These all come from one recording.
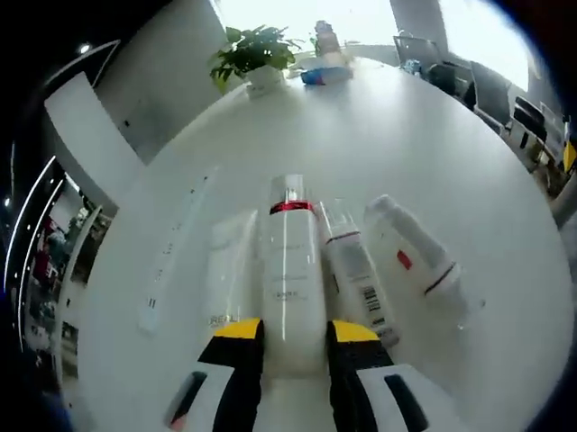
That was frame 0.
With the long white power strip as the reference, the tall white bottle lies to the right in the picture.
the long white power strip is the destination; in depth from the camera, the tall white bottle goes farther
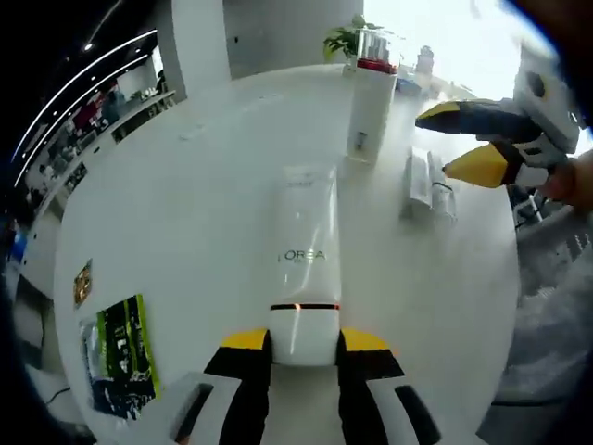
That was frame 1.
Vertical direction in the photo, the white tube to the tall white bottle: up.
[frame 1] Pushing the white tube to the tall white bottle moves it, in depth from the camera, farther
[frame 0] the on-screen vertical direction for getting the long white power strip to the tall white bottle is down
